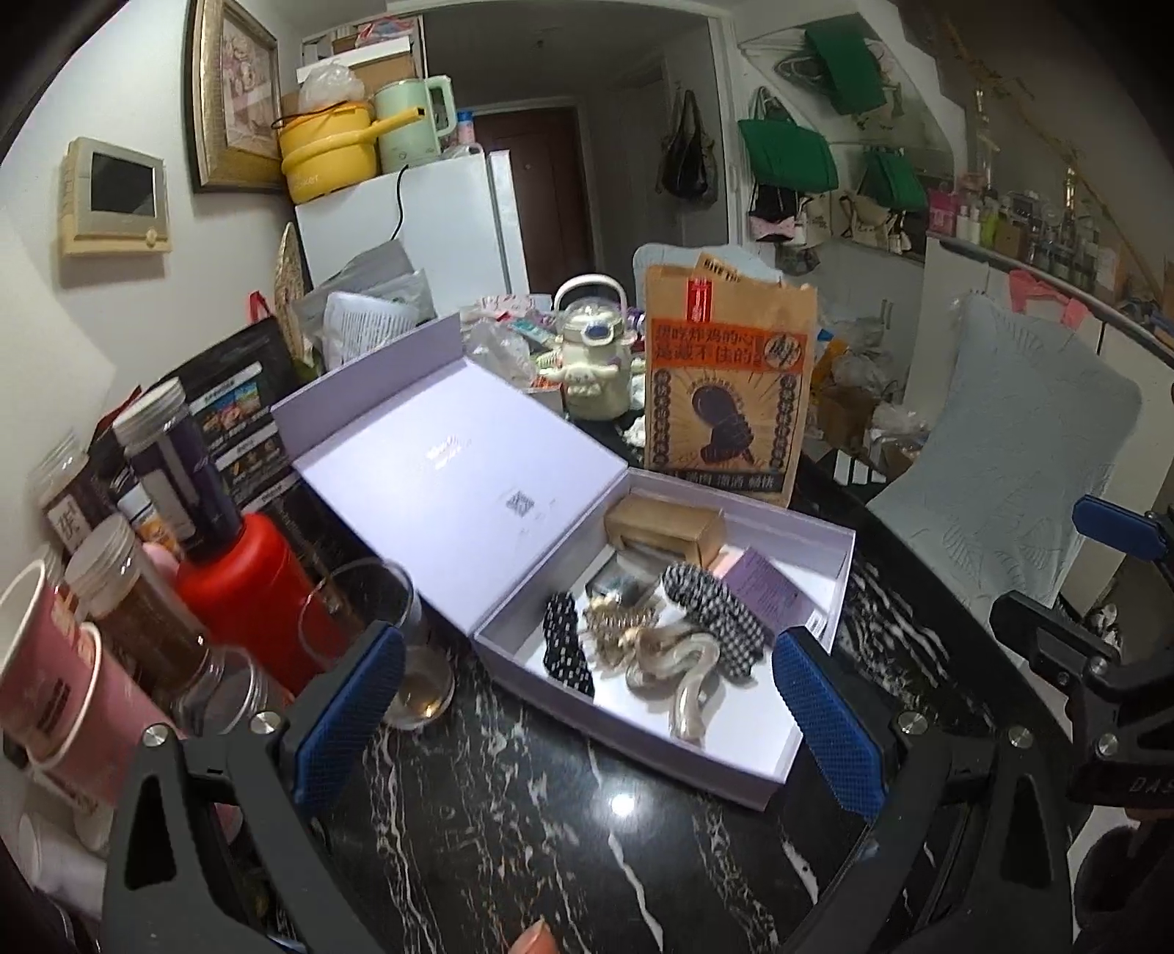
Operator: The red bottle is the destination. Which way should the purple card be pushed: left or right?
Robot: left
Operator: Does the open lilac box at (764, 789) lie closer to the camera than the gold carton at (665, 525), or farther from it?
Robot: closer
Operator: To get to the cream teapot in this view, which way must the red bottle slide, left or right?
Robot: right
Operator: With respect to the image's vertical axis, is the gold carton at (665, 525) displaced down or up from the cream teapot?
Robot: down
Operator: Direction in the image for moving the red bottle to the printed paper bag at (727, 397)? Answer up or down.
Robot: up
Operator: To put the printed paper bag at (727, 397) where the red bottle is, should it go right or left in the photo?
Robot: left
